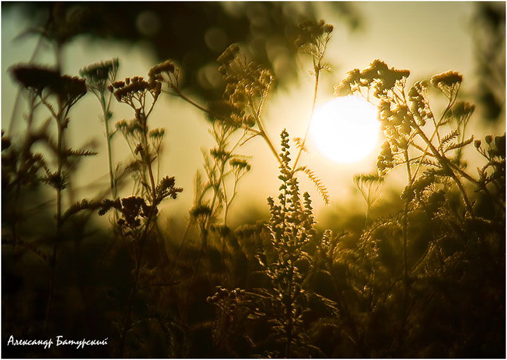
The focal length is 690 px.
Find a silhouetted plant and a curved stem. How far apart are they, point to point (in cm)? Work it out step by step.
Silhouetted plant: at (144, 179), depth ≈ 76.8 cm
Curved stem: at (310, 117), depth ≈ 74.5 cm
Offset across the image ≈ 19.4 cm
Depth offset = 76.8 - 74.5 = 2.3 cm
Distance = sqrt(offset across the image^2 + depth offset^2) = sqrt(19.4^2 + 2.3^2) = 19.5 cm
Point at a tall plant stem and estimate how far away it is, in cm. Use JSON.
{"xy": [140, 246], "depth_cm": 71.9}
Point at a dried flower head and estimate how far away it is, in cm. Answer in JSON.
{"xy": [50, 83], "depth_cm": 72.2}
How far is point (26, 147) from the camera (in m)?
0.73
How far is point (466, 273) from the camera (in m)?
0.72
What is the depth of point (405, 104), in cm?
70.7
